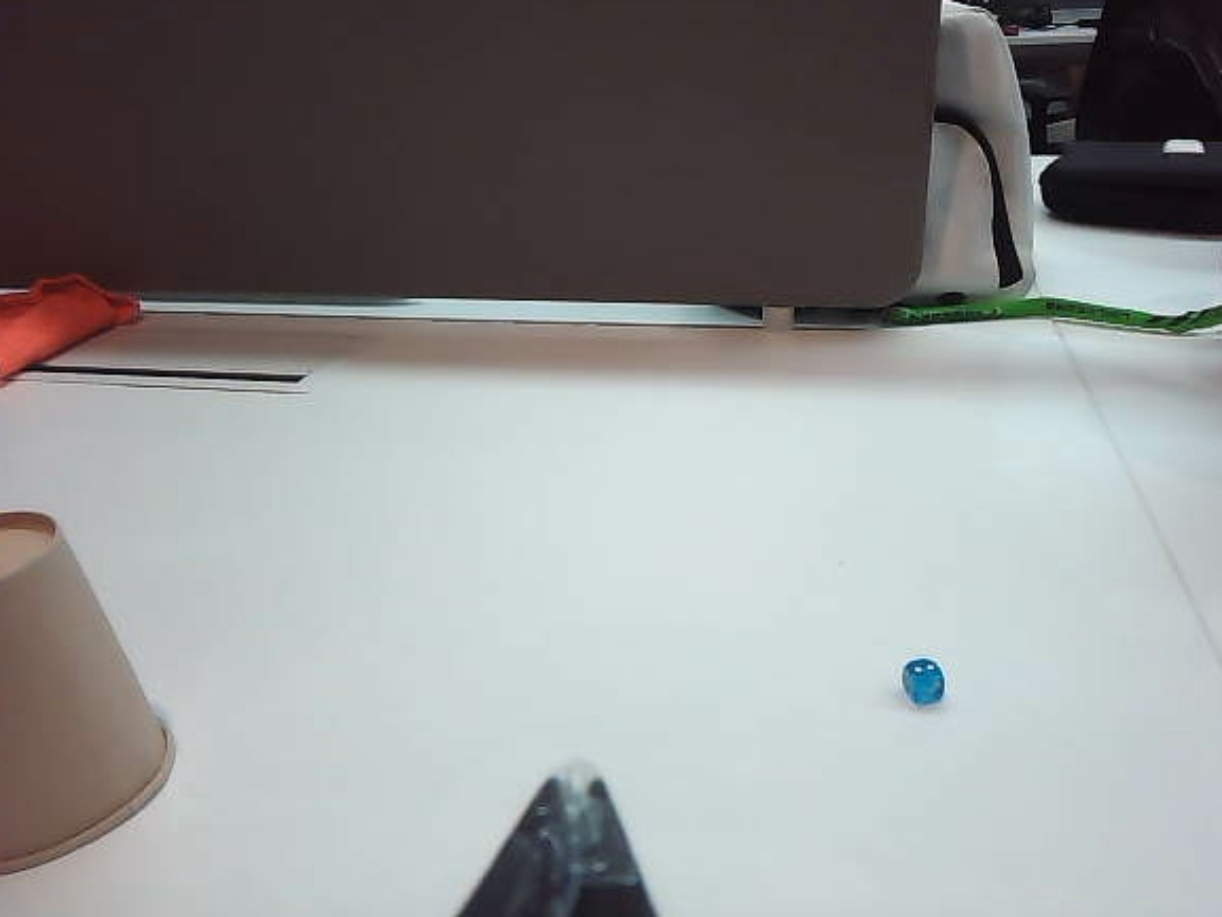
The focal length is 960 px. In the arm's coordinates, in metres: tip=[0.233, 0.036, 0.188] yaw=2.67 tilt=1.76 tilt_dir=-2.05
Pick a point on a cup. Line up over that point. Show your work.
Cup: pixel (49, 695)
Going straight down, the gripper lands: below the image
Offset right in the image ≈ -0.187 m
Offset up in the image ≈ 0.164 m
Image right, in the arm's axes = (cos(yaw), sin(yaw)) = (cos(2.67), sin(2.67)) = (-0.891, 0.454)
Image up, in the arm's axes = (-sin(yaw), cos(yaw)) = (-0.454, -0.891)
Move = offset right * image right + offset up * image up = -0.187 * (-0.891, 0.454) + 0.164 * (-0.454, -0.891) = (0.092, -0.231) m
Target = tip + move = (0.233, 0.036) + (0.092, -0.231) = (0.325, -0.195) m
Distance to move = sqrt(0.092^2 + (-0.231)^2) = 0.249 m
Lined up before the move (within 0.02 m)? 0.249 >= 0.02, so no
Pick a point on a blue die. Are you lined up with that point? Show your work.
Blue die: pixel (924, 682)
Going straight down, the gripper lands: below the image
Offset right in the image ≈ 0.091 m
Offset up in the image ≈ 0.215 m
Image right, in the arm's axes = (cos(yaw), sin(yaw)) = (cos(2.67), sin(2.67)) = (-0.891, 0.454)
Image up, in the arm's axes = (-sin(yaw), cos(yaw)) = (-0.454, -0.891)
Move = offset right * image right + offset up * image up = 0.091 * (-0.891, 0.454) + 0.215 * (-0.454, -0.891) = (-0.179, -0.150) m
Target = tip + move = (0.233, 0.036) + (-0.179, -0.150) = (0.054, -0.114) m
Distance to move = sqrt((-0.179)^2 + (-0.150)^2) = 0.234 m
Lined up (within 0.02 m)? 0.234 >= 0.02, so no
